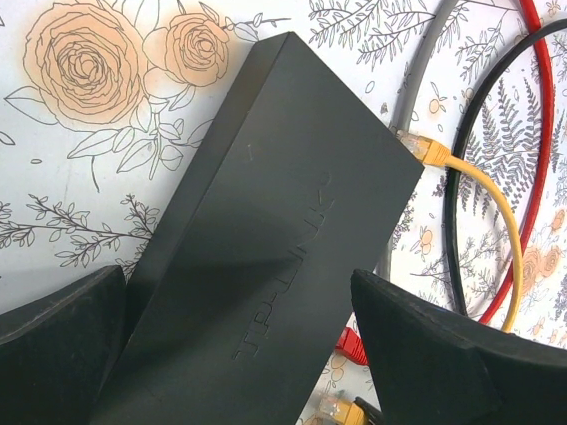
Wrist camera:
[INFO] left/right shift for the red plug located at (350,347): right by 6.2 centimeters
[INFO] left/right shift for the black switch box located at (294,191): right by 2.3 centimeters
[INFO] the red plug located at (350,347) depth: 21.2 centimeters
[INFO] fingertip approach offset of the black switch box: 2.9 centimeters
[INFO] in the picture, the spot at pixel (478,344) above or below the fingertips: below
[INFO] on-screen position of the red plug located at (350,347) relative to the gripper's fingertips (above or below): below
